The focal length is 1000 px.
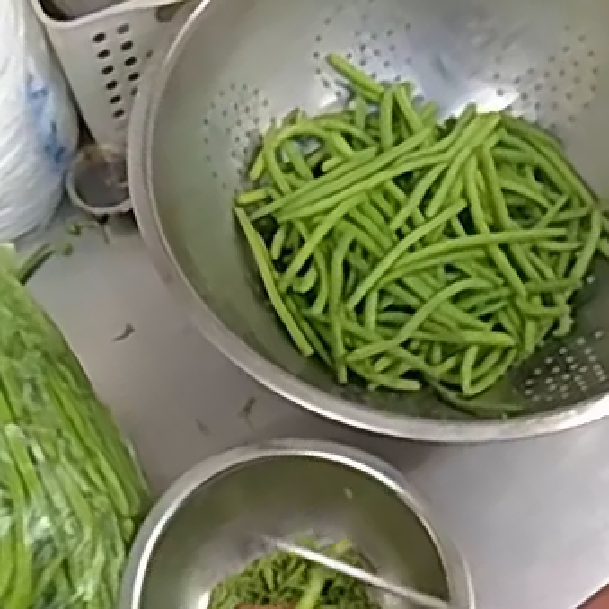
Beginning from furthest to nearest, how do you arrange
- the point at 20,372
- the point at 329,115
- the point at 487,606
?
the point at 329,115, the point at 487,606, the point at 20,372

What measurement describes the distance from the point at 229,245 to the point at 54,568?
0.223 meters

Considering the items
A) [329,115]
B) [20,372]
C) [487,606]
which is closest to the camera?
[20,372]

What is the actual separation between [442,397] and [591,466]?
99mm

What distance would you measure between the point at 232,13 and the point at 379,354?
0.219 meters

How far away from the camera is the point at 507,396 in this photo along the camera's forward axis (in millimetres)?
581

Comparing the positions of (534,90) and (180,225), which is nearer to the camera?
(180,225)

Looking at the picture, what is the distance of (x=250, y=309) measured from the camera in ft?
1.942

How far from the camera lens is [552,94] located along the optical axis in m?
0.661

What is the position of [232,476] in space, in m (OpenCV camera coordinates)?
(-0.041, 0.099, 0.569)

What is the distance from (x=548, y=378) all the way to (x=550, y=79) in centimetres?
20.2

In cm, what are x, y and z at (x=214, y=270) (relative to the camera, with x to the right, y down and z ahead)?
(-5.2, -2.0, 58.2)

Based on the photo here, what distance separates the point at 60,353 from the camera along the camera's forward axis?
1.830 ft

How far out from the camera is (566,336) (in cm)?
61.0

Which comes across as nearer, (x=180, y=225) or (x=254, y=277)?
(x=180, y=225)

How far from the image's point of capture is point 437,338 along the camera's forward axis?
59.2cm

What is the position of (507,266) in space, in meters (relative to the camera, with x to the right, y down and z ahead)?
(0.120, -0.022, 0.600)

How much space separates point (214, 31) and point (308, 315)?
0.572ft

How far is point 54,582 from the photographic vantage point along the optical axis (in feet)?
1.605

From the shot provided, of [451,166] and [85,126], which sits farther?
[85,126]

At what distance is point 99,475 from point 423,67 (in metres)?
0.352

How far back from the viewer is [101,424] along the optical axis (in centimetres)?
54.8

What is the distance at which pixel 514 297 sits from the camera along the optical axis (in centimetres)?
59.9
